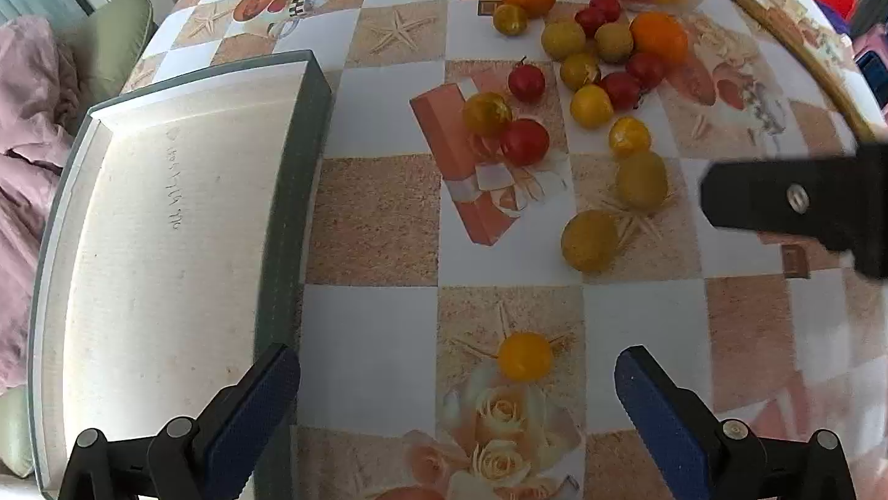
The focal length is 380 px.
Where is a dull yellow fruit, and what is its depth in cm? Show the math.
Position in the image: (590, 237)
Edges: (589, 209), (589, 272)
Size in the image = 272 - 209 = 63 px
Real size ~ 2.6 cm
Distance = focal length * real size / size in the image = 380 * 2.6 / 63 = 15.7 cm
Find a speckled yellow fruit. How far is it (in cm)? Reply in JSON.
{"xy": [641, 176], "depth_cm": 15.5}
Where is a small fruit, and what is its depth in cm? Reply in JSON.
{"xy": [590, 104], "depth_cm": 17.3}
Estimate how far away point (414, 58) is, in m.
0.211
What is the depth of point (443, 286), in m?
0.164
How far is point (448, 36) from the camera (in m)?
0.216
